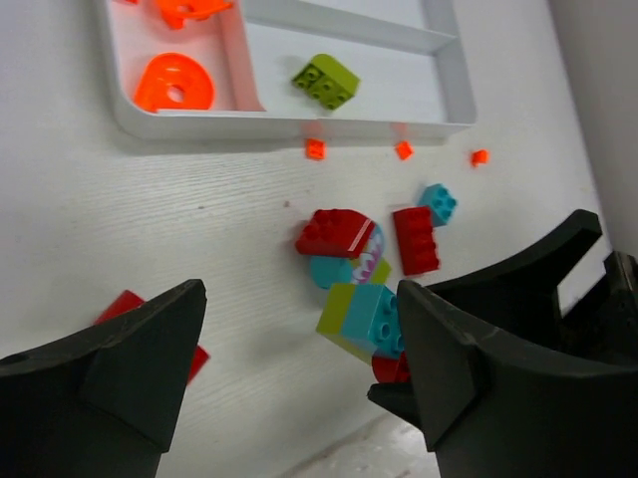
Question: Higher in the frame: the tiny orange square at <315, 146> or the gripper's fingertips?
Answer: The tiny orange square at <315, 146>

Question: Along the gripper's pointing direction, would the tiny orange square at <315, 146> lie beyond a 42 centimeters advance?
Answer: Nope

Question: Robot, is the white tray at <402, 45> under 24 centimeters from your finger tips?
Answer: Nope

